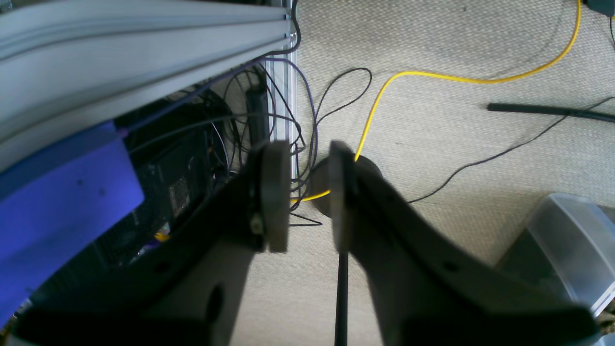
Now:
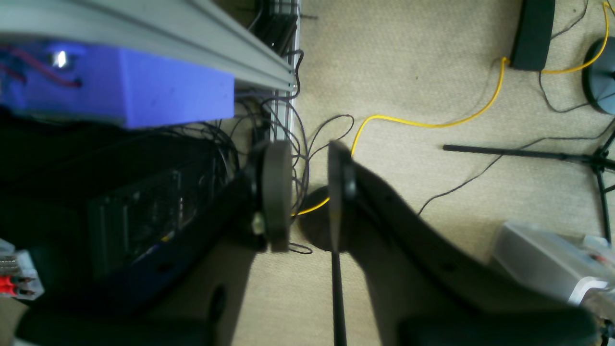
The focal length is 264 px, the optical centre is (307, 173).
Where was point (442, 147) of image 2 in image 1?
[486, 106]
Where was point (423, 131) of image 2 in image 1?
[463, 86]
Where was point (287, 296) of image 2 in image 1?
[300, 256]
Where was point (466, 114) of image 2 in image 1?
[527, 61]
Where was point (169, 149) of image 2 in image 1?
[147, 129]
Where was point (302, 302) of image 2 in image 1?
[315, 261]
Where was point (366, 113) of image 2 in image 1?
[388, 65]
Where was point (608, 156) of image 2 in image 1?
out of view
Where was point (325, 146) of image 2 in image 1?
[337, 108]
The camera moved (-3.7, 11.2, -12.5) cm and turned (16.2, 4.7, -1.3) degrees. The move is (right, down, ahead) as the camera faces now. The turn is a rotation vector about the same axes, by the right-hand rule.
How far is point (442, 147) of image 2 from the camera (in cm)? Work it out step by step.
Same point in image 1: (486, 106)
Lens distortion: small
Corrected for the turn = (486, 106) rotated by (-16.2, -4.7, 1.3) degrees = (452, 187)
Disparity in y = 187 - 147 = 40 px
Pixels from centre = 187 - 173 = 14 px
Depth = (focal length * move down - pixels from centre * move ahead) / disparity = (264 * 11.2 - 14 * (-12.5)) / 40 = (2956.8 - (-175)) / 40 = 3131.8 / 40 = 78.3 cm
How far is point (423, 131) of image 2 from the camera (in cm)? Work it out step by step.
Same point in image 1: (463, 86)
Lens distortion: small
Corrected for the turn = (463, 86) rotated by (-16.2, -4.7, 1.3) degrees = (430, 169)
Disparity in y = 169 - 131 = 38 px
Pixels from centre = 169 - 173 = -4 px
Depth = (focal length * move down - pixels from centre * move ahead) / disparity = (264 * 11.2 - (-4) * (-12.5)) / 38 = (2956.8 - 50) / 38 = 2906.8 / 38 = 76.5 cm
